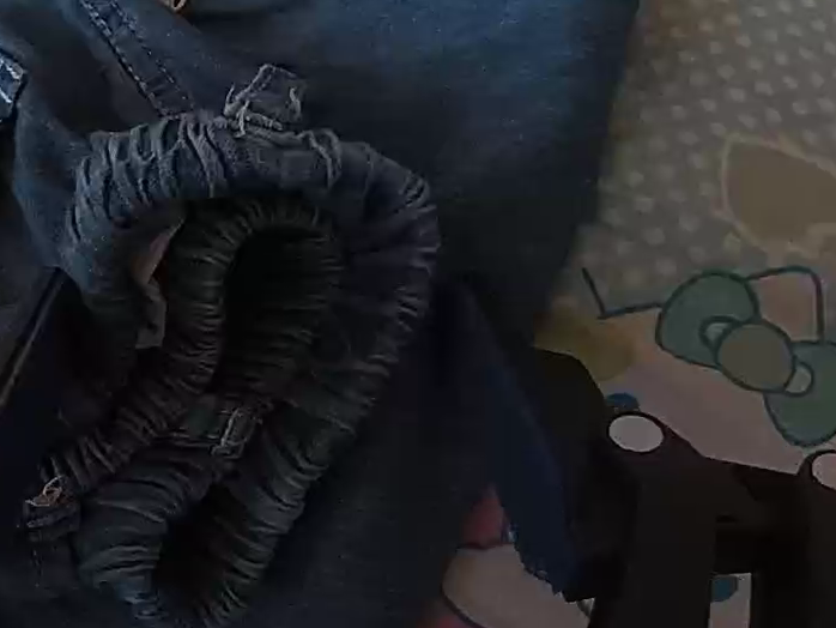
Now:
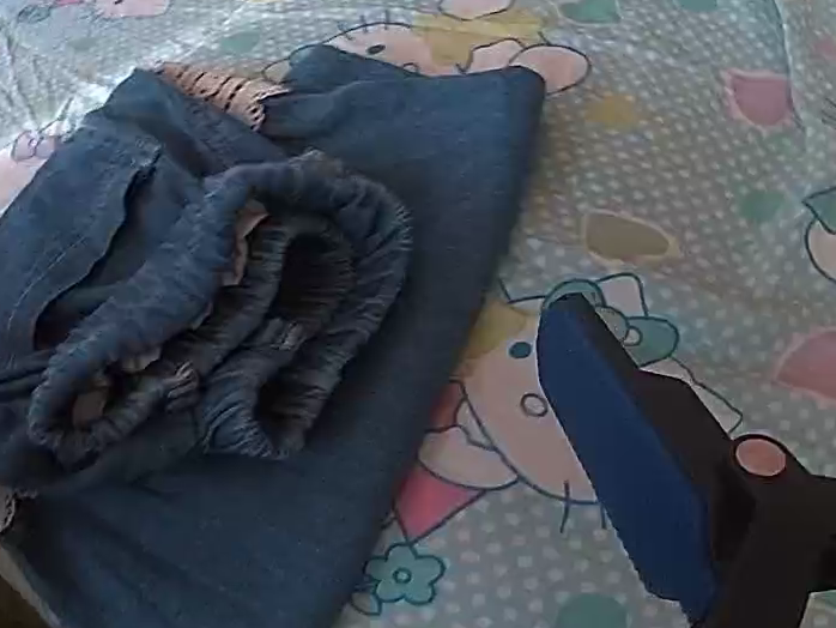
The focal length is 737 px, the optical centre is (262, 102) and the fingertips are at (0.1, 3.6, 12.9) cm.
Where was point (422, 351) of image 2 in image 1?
[458, 410]
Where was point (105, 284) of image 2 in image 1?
out of view
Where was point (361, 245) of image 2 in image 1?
[352, 234]
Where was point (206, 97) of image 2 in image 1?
out of view
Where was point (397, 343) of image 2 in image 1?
[416, 404]
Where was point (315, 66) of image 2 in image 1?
out of view
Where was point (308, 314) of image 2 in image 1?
[264, 368]
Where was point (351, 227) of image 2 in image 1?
[331, 210]
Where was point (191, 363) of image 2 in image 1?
[67, 475]
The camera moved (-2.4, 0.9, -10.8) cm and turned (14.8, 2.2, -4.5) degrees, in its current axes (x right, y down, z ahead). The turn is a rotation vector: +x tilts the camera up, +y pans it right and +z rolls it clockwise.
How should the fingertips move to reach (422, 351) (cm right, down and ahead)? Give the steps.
Match in image 1: (458, 410)
Lens distortion: large, but it mostly cancels out here
With the camera's turn undone = (458, 410) rotated by (-14.8, -2.2, 4.5) degrees = (421, 679)
Parallax in y = 679 - 351 = 328 px
Pixels from centre = 679 - 102 = 577 px
Depth = (focal length · move down - pixels from centre · move ahead) / parallax = (737 · 0.9 - 577 · (-10.8)) / 328 = (663.3 - (-6231.6)) / 328 = 6894.9 / 328 = 21.0 cm
Right of the camera ≈ 4.8 cm
Down from the camera ≈ 7.5 cm
Offset = (right, down, depth) - fingertips = (4.8, 7.5, 21.0) - (0.1, 3.6, 12.9) = (4.7, 3.9, 8.1) cm
Between the fingers? no
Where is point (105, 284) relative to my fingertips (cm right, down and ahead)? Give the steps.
Match in image 1: out of view, so can't triangulate
Estimated depth ≈ 23.0 cm
Right of the camera ≈ -5.1 cm
Down from the camera ≈ 5.9 cm
Offset = (right, down, depth) - fingertips = (-5.1, 5.9, 23.0) - (0.1, 3.6, 12.9) = (-5.2, 2.3, 10.1) cm
Between the fingers? no
